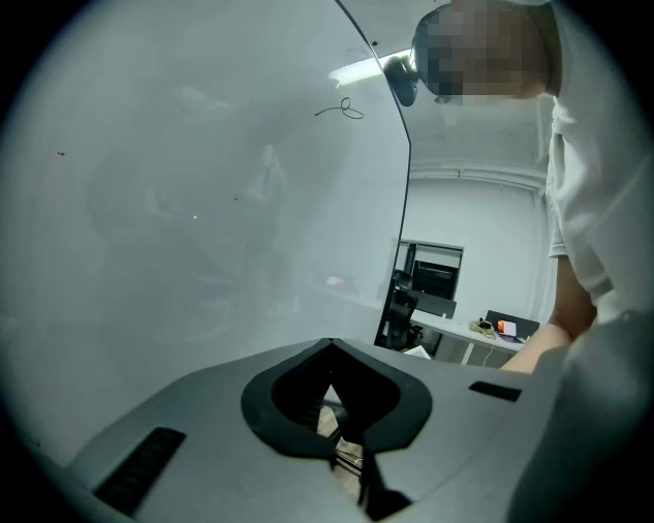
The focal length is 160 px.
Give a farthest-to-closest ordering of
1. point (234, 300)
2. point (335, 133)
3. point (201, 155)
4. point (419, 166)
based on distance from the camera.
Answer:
1. point (419, 166)
2. point (335, 133)
3. point (234, 300)
4. point (201, 155)

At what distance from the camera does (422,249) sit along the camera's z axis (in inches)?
87.16

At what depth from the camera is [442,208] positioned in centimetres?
198.7

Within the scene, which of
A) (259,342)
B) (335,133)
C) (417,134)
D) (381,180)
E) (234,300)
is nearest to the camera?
(234,300)

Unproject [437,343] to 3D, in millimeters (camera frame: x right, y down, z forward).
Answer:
(1579, 1186, 1806)

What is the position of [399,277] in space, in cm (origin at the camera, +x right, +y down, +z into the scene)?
(75.6, 16.9, 153.8)

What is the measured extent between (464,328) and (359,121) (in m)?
2.204

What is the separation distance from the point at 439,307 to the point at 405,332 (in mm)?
764

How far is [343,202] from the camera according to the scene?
0.210 meters

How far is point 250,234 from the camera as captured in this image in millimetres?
116

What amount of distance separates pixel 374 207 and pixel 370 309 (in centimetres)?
26.0

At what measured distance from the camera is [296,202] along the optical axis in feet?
0.477

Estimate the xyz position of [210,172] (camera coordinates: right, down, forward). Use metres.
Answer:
(-0.078, -0.059, 0.081)

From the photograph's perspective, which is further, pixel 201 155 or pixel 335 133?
pixel 335 133

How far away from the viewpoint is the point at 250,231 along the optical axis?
115 mm

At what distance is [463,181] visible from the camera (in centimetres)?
178.0

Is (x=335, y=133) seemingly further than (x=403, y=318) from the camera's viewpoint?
No

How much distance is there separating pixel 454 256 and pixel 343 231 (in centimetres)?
247.7

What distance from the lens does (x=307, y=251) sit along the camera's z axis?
171 mm

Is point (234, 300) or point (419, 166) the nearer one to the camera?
point (234, 300)

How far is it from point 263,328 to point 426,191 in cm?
286.7

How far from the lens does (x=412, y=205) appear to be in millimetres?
2273

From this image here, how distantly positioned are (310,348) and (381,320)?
52.2 cm
